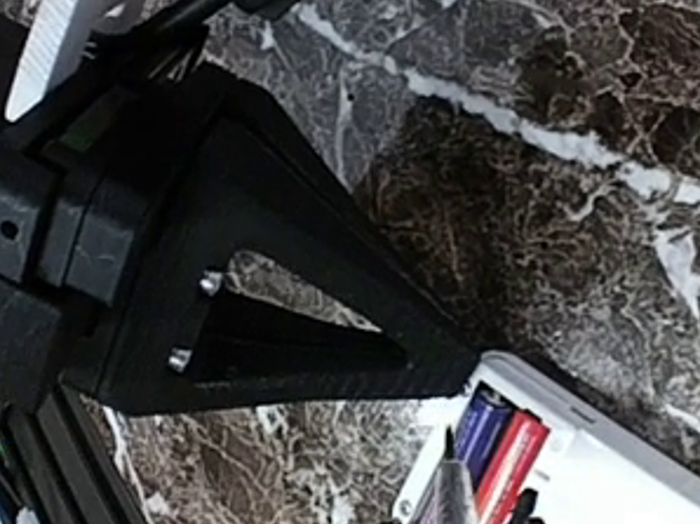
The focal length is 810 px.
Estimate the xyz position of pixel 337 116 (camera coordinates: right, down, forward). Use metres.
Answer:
(-0.004, -0.042, 0.231)

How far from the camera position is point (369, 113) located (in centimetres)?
22.3

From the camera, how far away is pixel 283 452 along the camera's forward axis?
0.242 meters

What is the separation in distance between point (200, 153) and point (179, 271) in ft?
0.078

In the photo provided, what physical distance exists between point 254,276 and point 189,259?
0.333 feet

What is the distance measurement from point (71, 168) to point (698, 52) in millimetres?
129

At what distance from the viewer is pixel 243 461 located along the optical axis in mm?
255

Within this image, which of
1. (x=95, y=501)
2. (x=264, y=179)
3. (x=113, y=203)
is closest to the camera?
(x=113, y=203)

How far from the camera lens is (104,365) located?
0.535 feet

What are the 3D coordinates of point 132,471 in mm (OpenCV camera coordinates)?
(-84, 81, 298)

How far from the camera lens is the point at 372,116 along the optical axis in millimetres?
222

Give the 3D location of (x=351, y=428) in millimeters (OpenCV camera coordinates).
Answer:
(0, 47, 224)

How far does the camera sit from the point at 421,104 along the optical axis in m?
0.210

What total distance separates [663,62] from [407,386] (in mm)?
92

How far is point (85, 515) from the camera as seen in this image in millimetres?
323

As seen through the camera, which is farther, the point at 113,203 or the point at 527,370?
the point at 527,370

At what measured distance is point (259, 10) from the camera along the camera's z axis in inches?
5.27

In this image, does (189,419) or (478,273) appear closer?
(478,273)

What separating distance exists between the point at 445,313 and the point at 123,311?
6.7 centimetres

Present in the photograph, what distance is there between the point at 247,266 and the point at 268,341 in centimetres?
7.5

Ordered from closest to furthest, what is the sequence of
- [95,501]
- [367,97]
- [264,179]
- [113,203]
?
[113,203]
[264,179]
[367,97]
[95,501]

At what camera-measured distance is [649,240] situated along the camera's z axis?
0.167m

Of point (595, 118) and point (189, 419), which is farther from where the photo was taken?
point (189, 419)
